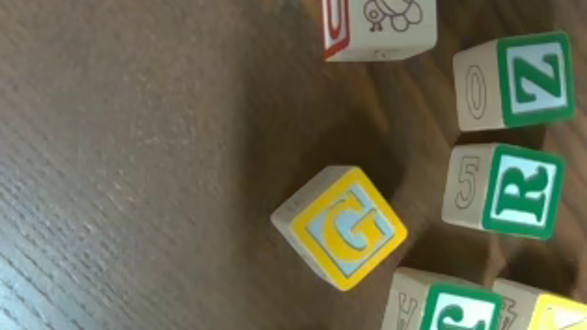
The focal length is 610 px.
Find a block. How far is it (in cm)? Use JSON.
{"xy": [338, 220], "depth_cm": 19.4}
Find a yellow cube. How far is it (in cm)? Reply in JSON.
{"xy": [548, 327], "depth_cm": 22.1}
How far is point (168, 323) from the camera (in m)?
0.21
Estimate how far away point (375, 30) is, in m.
0.19
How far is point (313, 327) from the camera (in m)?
0.23
